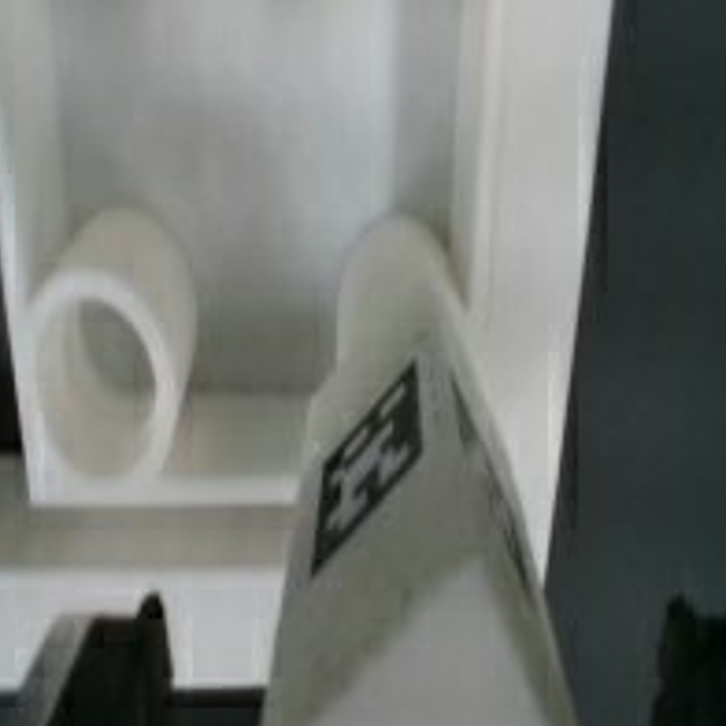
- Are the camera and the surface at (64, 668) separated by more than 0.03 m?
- Yes
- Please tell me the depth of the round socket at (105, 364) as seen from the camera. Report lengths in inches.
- It's roughly 6.2 in from the lens.
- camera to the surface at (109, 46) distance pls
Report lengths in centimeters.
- 14.0 cm, roughly.
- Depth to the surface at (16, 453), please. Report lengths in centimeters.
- The surface at (16, 453) sits about 16.4 cm away.
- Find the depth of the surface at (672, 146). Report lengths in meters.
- Roughly 0.156 m from the viewpoint.
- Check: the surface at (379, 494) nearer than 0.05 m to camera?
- No
